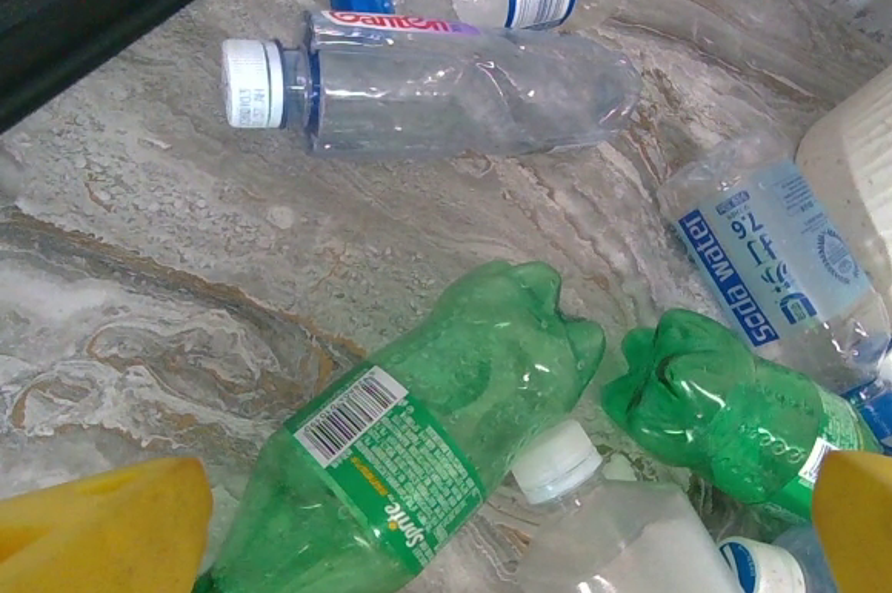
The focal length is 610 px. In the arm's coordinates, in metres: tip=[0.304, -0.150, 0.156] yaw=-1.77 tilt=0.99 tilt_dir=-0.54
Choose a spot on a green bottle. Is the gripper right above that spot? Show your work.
Green bottle: at (371, 477)
Spot straight below the gripper: (368, 517)
Error right in the picture ≈ 0.000 m
Error up in the picture ≈ 0.010 m
Picture right, in the arm's axes = (cos(yaw), sin(yaw)) = (cos(-1.77), sin(-1.77)) = (-0.198, -0.980)
Picture up, in the arm's axes = (-sin(yaw), cos(yaw)) = (0.980, -0.198)
Move = error right × picture right + error up × picture up = 0.000 × (-0.198, -0.980) + 0.010 × (0.980, -0.198) = (0.010, -0.002) m
New position = tip + move = (0.304, -0.150) + (0.010, -0.002) = (0.314, -0.152) m
Length of the move = √(0.010² + (-0.002)²) = 0.010 m
Lined up (within 0.02 m)? 0.010 < 0.02, so yes
